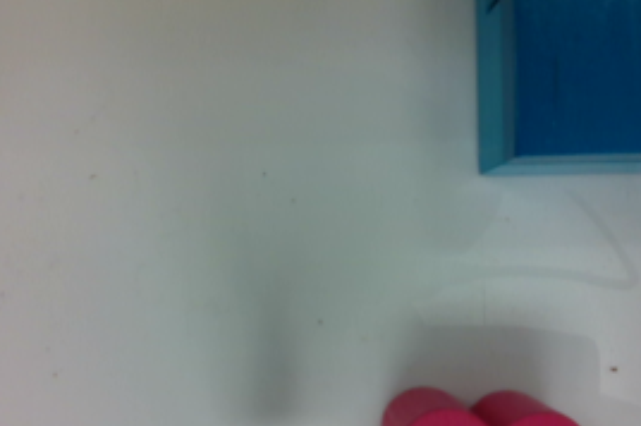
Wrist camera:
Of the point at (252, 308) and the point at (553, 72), the point at (252, 308) is lower.
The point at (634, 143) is twenty-nine millimetres above the work surface.
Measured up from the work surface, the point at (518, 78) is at twenty-nine millimetres.
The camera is one hundred seventy millimetres above the work surface.
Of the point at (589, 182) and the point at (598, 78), the point at (598, 78) is higher.
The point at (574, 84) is twenty-nine millimetres above the work surface.
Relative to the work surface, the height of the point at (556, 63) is twenty-nine millimetres.
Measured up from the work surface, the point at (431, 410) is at twenty-two millimetres.
